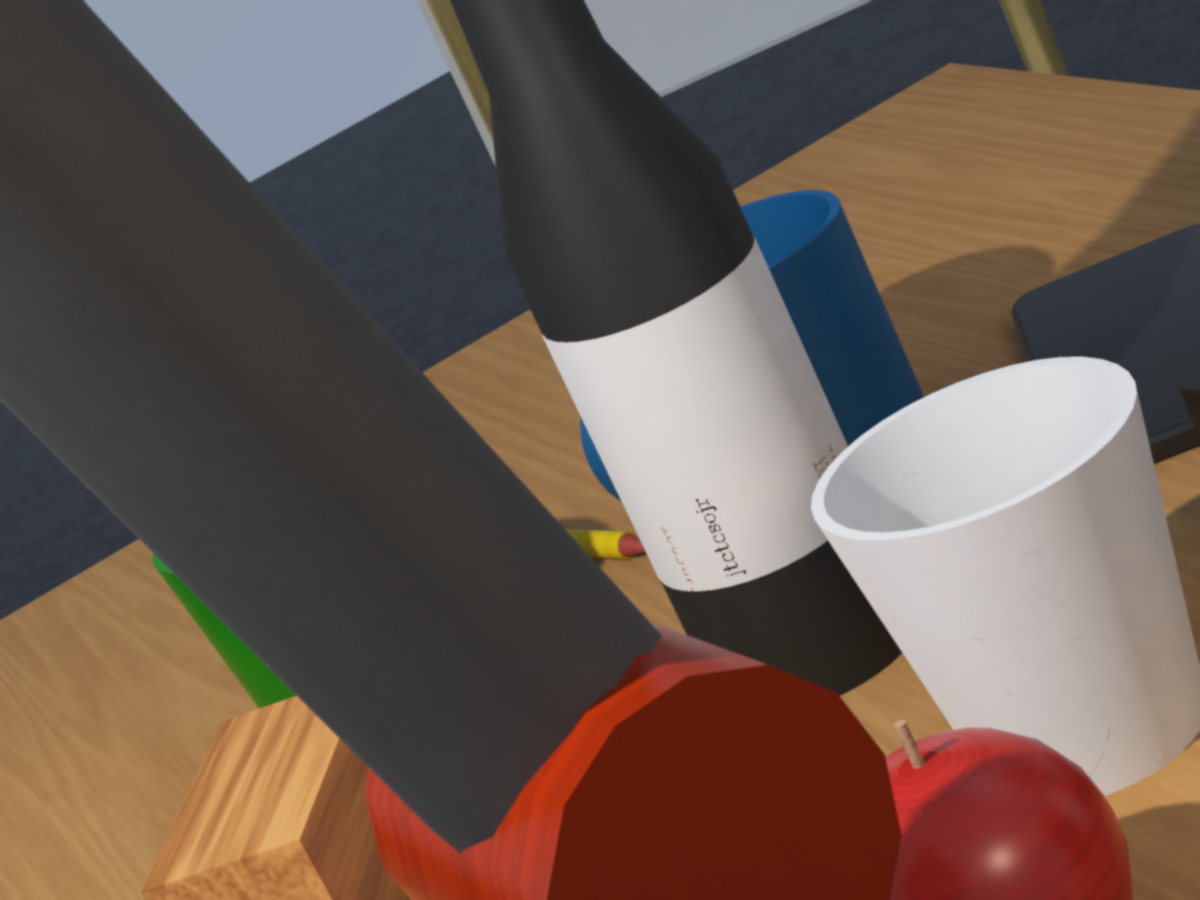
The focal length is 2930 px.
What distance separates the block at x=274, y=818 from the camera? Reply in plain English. In this image, the depth of the block at x=274, y=818 is roughly 70.9 centimetres.
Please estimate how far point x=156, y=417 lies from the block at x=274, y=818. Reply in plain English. The Euclidean distance from point x=156, y=417 to the block at x=274, y=818 measures 29.9 centimetres.
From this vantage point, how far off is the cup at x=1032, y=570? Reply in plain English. The cup at x=1032, y=570 lies at roughly 63.5 centimetres from the camera.
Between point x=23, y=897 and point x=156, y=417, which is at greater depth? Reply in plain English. Comparing point x=156, y=417 and point x=23, y=897, the more distant object is point x=23, y=897.
